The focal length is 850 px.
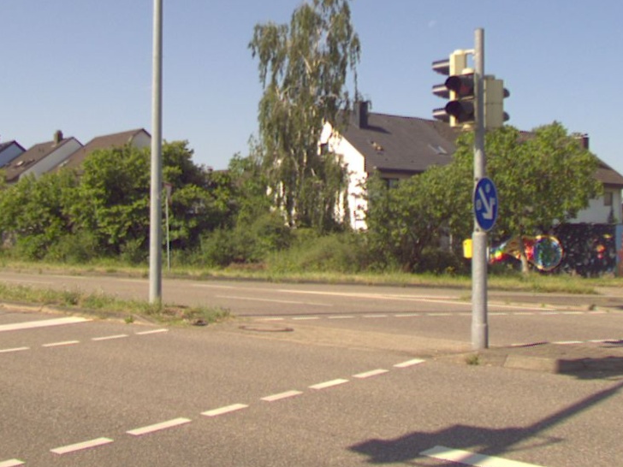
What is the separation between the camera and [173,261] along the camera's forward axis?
107 ft

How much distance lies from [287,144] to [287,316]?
25.6 meters

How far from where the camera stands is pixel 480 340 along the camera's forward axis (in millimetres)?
11077

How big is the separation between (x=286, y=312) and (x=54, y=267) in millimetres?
19337

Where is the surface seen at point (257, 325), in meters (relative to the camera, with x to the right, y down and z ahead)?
(-0.81, 1.27, 12.27)

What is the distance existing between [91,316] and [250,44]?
29.4 meters

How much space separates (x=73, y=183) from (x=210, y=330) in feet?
90.1

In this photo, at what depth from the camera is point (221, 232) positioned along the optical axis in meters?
34.9

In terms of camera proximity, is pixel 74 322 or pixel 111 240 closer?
pixel 74 322

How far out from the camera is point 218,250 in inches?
1277

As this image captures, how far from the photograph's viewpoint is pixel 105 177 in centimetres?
3236

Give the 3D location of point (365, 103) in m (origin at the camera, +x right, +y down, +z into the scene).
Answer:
(2.49, -6.05, 40.88)

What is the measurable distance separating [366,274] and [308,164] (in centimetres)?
1122

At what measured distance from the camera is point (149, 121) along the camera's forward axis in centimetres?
1259

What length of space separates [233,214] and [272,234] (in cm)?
290

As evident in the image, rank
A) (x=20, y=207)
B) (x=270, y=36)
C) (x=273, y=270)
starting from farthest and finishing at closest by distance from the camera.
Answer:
(x=270, y=36) > (x=20, y=207) > (x=273, y=270)

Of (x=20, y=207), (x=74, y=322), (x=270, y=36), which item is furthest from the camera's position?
(x=270, y=36)

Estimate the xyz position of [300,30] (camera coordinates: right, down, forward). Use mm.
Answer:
(-560, -9010, 38770)

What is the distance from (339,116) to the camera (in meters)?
40.0

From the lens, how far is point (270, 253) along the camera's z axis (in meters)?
32.9

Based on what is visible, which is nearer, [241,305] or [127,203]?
[241,305]

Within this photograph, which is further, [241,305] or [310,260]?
[310,260]

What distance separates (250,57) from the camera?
39.7 meters
